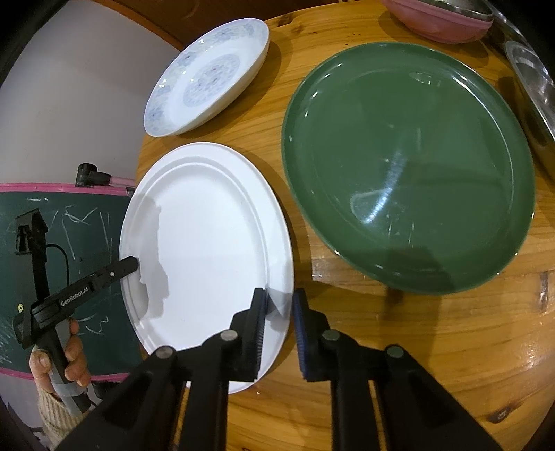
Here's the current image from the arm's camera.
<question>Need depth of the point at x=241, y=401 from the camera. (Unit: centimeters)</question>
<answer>14.5 centimeters</answer>
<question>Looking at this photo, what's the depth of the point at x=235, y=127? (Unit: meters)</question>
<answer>0.169 meters</answer>
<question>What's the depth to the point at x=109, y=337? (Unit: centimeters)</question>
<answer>37.3 centimeters</answer>
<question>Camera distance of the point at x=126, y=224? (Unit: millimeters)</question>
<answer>217 millimeters</answer>
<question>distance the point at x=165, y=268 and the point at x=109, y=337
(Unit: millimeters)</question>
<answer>430 millimeters</answer>
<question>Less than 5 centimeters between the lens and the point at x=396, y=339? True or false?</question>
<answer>false</answer>
